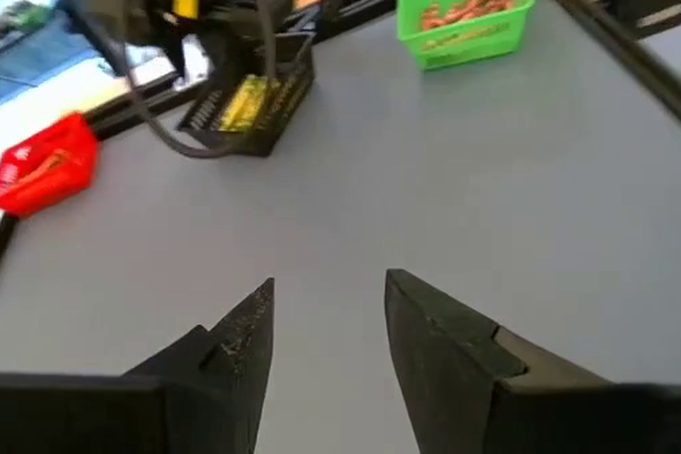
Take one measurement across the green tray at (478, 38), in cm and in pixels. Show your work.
Actual size ≈ 11.4 cm
Opposite edges: (397, 18), (525, 18)
Size in pixels = 525 - 397 = 128 px
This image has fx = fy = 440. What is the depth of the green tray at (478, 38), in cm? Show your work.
Distance from the camera = focal length × actual size / size in pixels = 440 × 11.4 / 128 = 39.2 cm
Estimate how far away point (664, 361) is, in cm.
23.6
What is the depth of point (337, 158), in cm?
43.1
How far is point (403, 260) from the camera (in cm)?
33.8
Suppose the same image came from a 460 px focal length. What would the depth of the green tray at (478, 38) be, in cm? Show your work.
Distance from the camera = focal length × actual size / size in pixels = 460 × 11.4 / 128 = 41.0 cm
